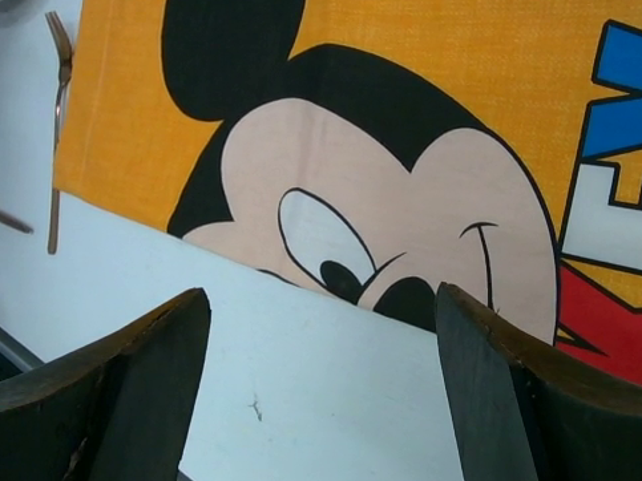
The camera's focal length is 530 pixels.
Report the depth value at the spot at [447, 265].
9.9 inches
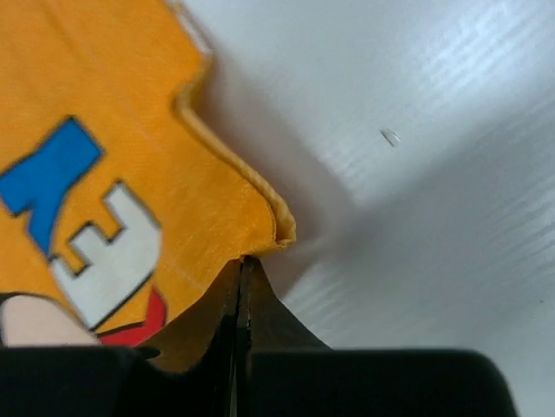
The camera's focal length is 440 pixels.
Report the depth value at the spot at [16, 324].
9.2 inches
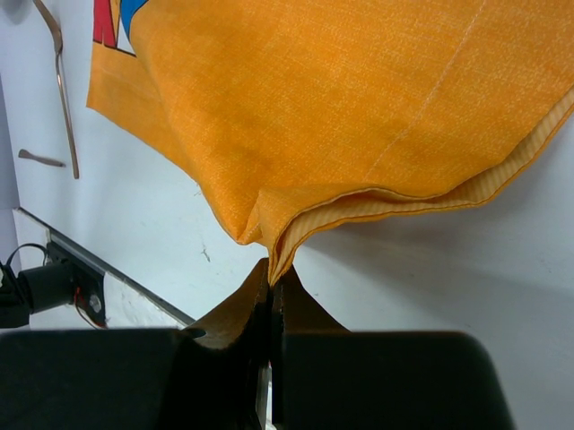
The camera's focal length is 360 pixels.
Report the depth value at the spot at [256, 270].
4.9 inches
